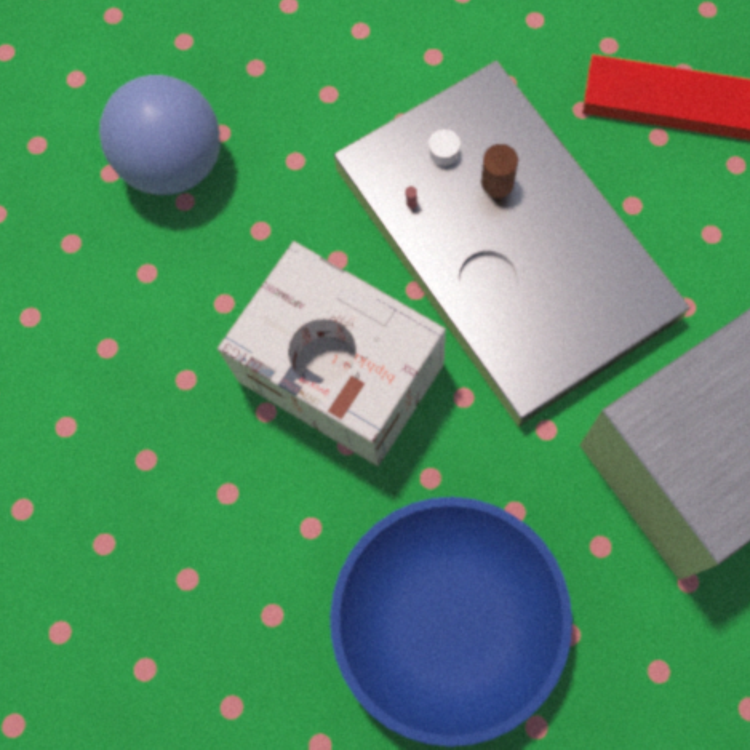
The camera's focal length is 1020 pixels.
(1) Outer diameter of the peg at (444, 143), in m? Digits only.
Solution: 0.011
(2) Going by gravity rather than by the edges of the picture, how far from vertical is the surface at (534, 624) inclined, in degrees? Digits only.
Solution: 45
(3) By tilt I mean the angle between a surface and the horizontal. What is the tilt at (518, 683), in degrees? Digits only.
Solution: 50
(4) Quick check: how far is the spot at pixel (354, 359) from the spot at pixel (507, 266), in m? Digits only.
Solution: 0.068
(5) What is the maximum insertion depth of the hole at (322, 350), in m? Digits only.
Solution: 0.019
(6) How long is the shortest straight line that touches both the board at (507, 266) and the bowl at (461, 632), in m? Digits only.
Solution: 0.034
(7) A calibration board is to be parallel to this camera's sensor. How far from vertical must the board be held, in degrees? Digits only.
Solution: 73
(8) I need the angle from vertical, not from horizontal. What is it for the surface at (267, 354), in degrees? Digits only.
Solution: 90
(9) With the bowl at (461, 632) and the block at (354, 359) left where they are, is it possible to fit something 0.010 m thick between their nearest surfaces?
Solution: Yes
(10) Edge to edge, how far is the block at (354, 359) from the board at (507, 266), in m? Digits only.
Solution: 0.009
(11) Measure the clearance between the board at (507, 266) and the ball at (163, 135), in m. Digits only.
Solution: 0.042
